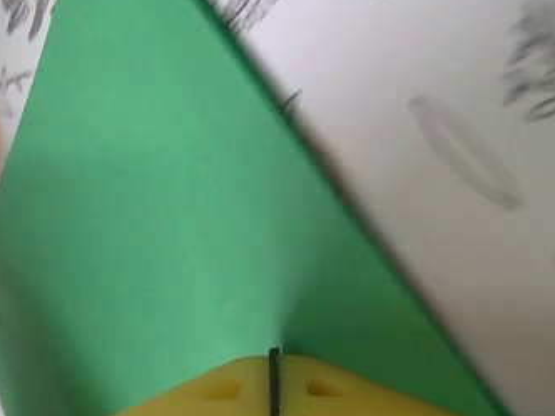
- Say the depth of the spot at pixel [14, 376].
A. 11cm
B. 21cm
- B.
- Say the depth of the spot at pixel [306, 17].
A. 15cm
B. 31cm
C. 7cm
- C.
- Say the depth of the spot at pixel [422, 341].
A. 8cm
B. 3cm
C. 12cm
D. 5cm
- A.
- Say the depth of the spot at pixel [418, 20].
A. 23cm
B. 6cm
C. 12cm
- B.
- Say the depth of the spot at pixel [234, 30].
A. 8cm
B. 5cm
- A.
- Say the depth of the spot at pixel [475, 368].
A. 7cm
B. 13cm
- A.
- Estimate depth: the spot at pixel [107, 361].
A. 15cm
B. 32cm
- A.
